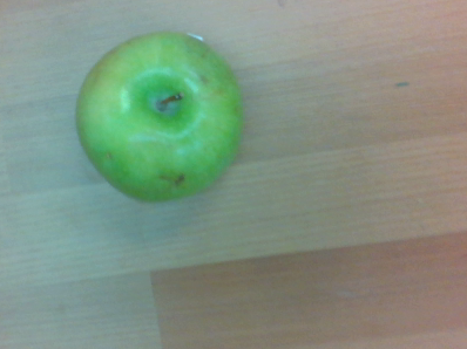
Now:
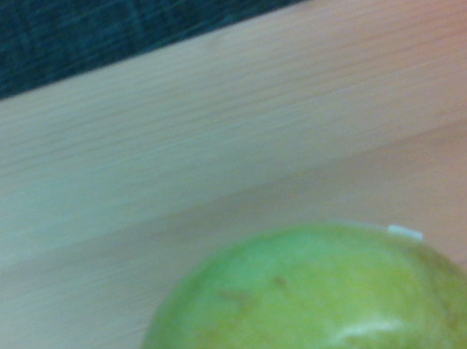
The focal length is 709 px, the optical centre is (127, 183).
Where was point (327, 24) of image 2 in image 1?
out of view
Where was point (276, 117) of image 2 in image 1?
out of view
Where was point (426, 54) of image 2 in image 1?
out of view
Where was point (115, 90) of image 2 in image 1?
out of view
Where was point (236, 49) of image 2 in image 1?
out of view
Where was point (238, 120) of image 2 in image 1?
out of view
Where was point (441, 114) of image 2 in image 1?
out of view
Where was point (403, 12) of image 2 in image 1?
out of view
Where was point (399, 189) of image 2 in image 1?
out of view
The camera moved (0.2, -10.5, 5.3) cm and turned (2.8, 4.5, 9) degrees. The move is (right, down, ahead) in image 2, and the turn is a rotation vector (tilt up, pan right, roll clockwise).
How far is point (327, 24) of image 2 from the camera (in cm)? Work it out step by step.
Match in image 1: out of view, so can't triangulate
Depth ≈ 27.2 cm
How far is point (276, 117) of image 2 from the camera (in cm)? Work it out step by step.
Match in image 1: out of view, so can't triangulate
Depth ≈ 27.0 cm
